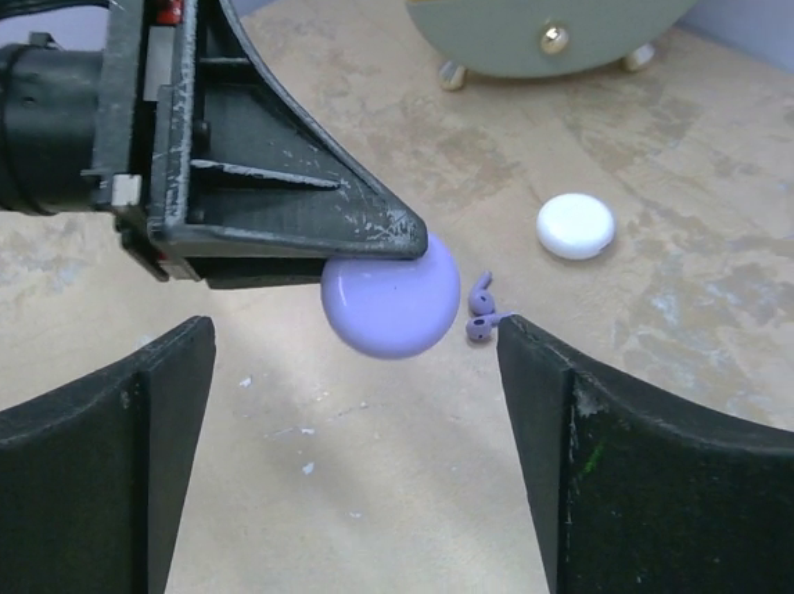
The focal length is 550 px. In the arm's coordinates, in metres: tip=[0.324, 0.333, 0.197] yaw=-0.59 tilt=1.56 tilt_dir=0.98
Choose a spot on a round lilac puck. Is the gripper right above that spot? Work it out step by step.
Round lilac puck: pixel (392, 309)
Spot straight below the gripper: (414, 505)
Offset right in the picture ≈ 0.008 m, ignoring height (the point only appears left of the landing spot because of the viewpoint)
Offset up in the picture ≈ 0.024 m
Picture right, in the arm's axes = (cos(yaw), sin(yaw)) = (cos(-0.59), sin(-0.59)) = (0.831, -0.556)
Picture up, in the arm's axes = (-sin(yaw), cos(yaw)) = (0.556, 0.831)
Move = offset right × picture right + offset up × picture up = 0.008 × (0.831, -0.556) + 0.024 × (0.556, 0.831) = (0.020, 0.015) m
Goal = tip + move = (0.324, 0.333) + (0.020, 0.015) = (0.344, 0.348) m
Length of the move = √(0.020² + 0.015²) = 0.025 m
Lined up (within 0.02 m)? 0.025 ≥ 0.02, so no
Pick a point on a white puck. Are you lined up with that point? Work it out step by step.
White puck: pixel (577, 226)
Spot straight below the gripper: (414, 505)
Offset right in the picture ≈ 0.117 m
Offset up in the picture ≈ 0.159 m
Picture right, in the arm's axes = (cos(yaw), sin(yaw)) = (cos(-0.59), sin(-0.59)) = (0.831, -0.556)
Picture up, in the arm's axes = (-sin(yaw), cos(yaw)) = (0.556, 0.831)
Move = offset right × picture right + offset up × picture up = 0.117 × (0.831, -0.556) + 0.159 × (0.556, 0.831) = (0.186, 0.067) m
Goal = tip + move = (0.324, 0.333) + (0.186, 0.067) = (0.510, 0.400) m
Length of the move = √(0.186² + 0.067²) = 0.198 m
Lined up (within 0.02 m)? 0.198 ≥ 0.02, so no
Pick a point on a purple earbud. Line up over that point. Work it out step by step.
Purple earbud: pixel (481, 302)
Spot straight below the gripper: (414, 505)
Offset right in the picture ≈ 0.051 m
Offset up in the picture ≈ 0.115 m
Picture right, in the arm's axes = (cos(yaw), sin(yaw)) = (cos(-0.59), sin(-0.59)) = (0.831, -0.556)
Picture up, in the arm's axes = (-sin(yaw), cos(yaw)) = (0.556, 0.831)
Move = offset right × picture right + offset up × picture up = 0.051 × (0.831, -0.556) + 0.115 × (0.556, 0.831) = (0.106, 0.067) m
Goal = tip + move = (0.324, 0.333) + (0.106, 0.067) = (0.430, 0.400) m
Length of the move = √(0.106² + 0.067²) = 0.125 m
Lined up already (within 0.02 m)? 0.125 ≥ 0.02, so no
